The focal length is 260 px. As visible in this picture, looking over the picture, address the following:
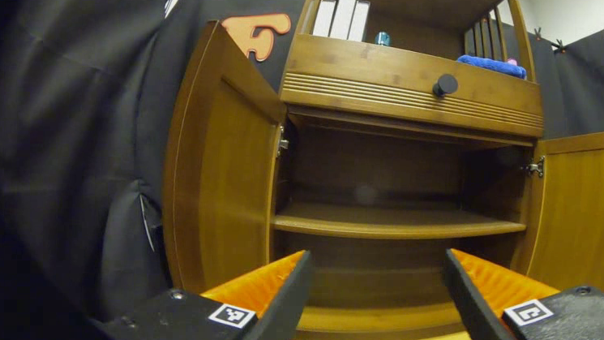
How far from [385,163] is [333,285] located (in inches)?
18.05

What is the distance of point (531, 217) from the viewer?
39.0 centimetres

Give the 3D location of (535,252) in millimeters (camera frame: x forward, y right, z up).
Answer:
(362, 464, -237)

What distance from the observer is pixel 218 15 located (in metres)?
0.838

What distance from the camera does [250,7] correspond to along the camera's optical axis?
826 millimetres

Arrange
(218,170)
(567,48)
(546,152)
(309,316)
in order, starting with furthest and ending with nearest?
(567,48)
(309,316)
(546,152)
(218,170)

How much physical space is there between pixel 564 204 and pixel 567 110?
0.936 meters

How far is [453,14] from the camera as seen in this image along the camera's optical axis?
24.74 inches

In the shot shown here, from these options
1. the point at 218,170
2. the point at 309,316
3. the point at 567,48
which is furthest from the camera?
the point at 567,48

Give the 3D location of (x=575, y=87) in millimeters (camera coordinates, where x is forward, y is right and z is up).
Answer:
(652, 1279, 402)

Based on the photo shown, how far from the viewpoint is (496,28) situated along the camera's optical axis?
55.0 centimetres

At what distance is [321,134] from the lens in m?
0.776

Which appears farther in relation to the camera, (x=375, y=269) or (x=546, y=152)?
(x=375, y=269)

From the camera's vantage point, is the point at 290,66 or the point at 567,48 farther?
the point at 567,48

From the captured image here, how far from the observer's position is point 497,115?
1.261 ft

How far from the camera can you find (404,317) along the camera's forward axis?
19.74 inches

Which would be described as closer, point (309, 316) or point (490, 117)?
point (490, 117)

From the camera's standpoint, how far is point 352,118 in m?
0.425

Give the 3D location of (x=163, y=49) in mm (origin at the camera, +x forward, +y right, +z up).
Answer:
(836, -603, 491)

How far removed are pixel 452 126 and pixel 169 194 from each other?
1.473 ft

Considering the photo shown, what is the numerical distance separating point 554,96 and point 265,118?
50.46 inches

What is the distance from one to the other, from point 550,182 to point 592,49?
104.6 centimetres

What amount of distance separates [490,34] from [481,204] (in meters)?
0.619
